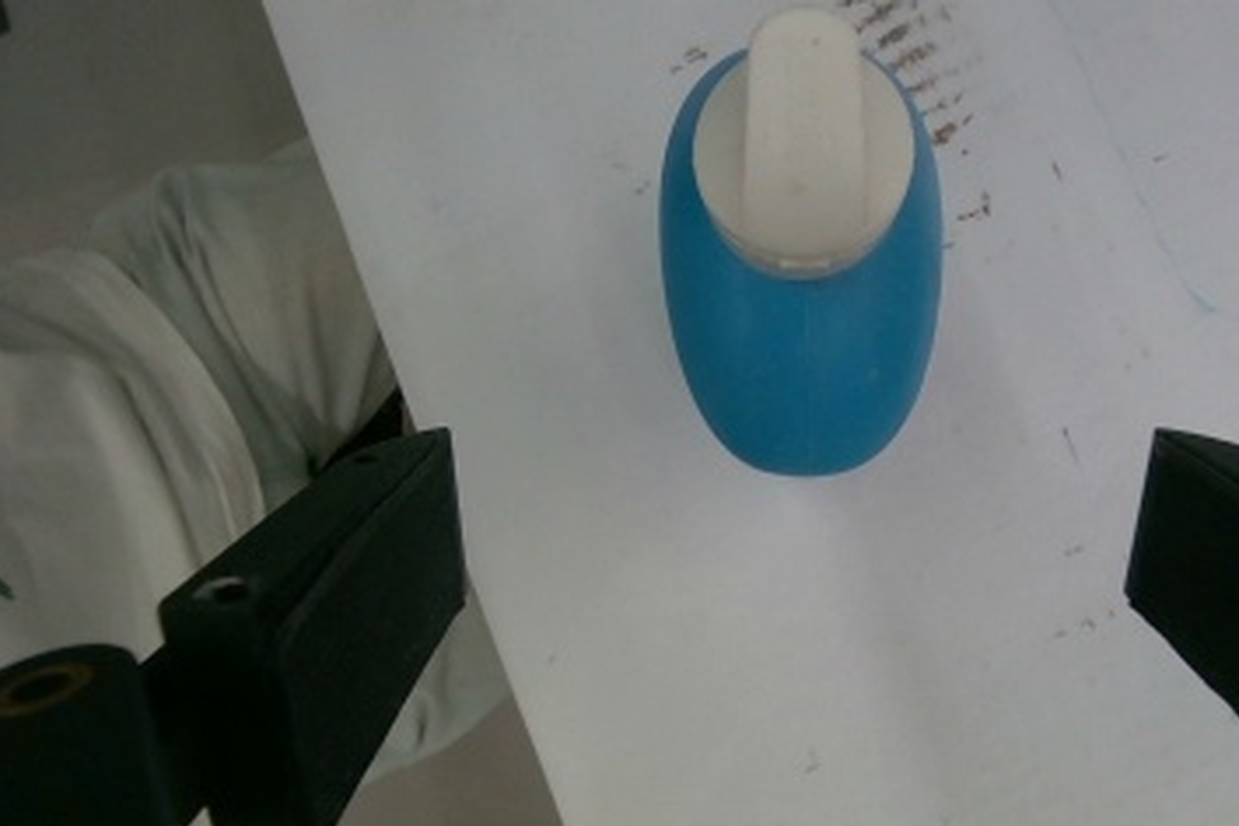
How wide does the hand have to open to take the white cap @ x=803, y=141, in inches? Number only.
1.2

